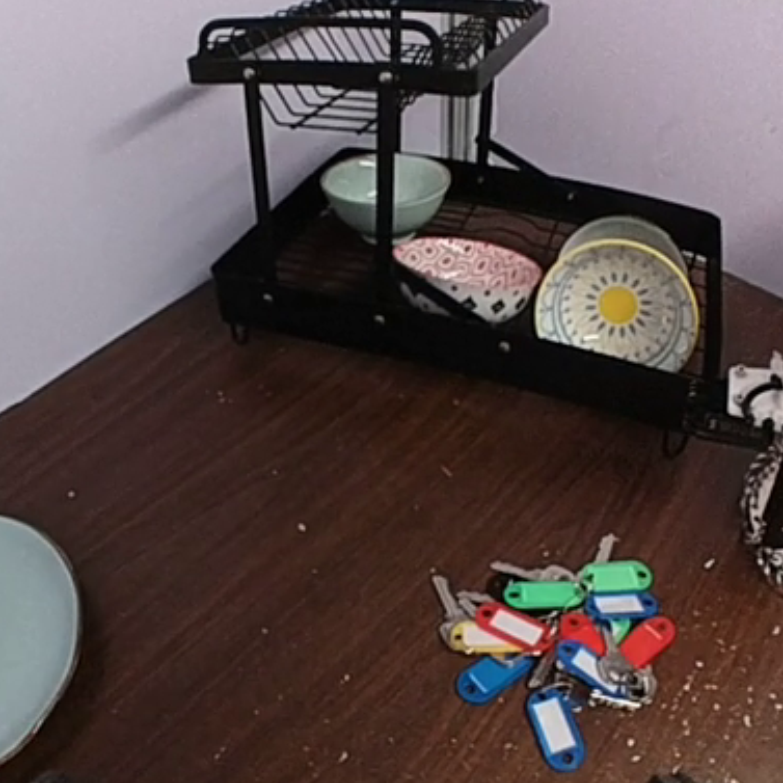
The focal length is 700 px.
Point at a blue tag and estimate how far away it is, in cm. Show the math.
Position in the image: (489, 678)
Endpoints: (461, 696), (519, 656)
Span in the image = sqrt((519 - 461)^2 + (696 - 656)^2) = 70 px
Real span: about 4.0 cm
Depth = focal length * real span / span in the image = 700 * 4.0 / 70 = 40.0 cm
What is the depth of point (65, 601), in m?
0.404
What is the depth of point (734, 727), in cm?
34.2
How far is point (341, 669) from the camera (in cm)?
38.8
